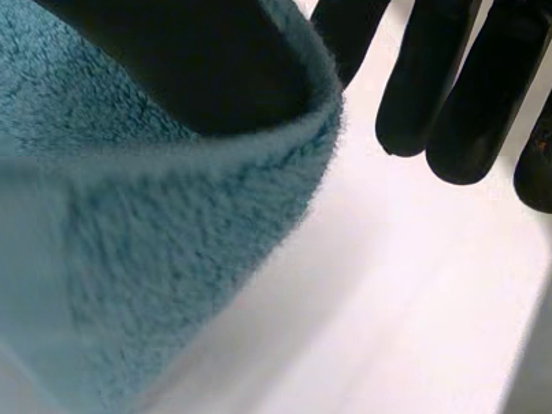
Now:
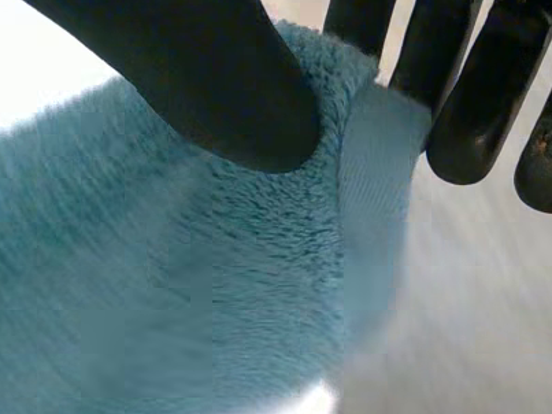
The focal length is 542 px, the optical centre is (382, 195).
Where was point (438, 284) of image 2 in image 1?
out of view
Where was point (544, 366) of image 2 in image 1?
out of view
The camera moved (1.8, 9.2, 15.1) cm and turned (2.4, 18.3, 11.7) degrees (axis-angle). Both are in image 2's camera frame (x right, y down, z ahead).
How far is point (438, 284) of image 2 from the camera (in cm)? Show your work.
Match in image 1: out of view, so can't triangulate
Estimated depth: about 69.0 cm
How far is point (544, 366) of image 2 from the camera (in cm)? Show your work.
Match in image 1: out of view, so can't triangulate
Estimated depth: about 72.7 cm
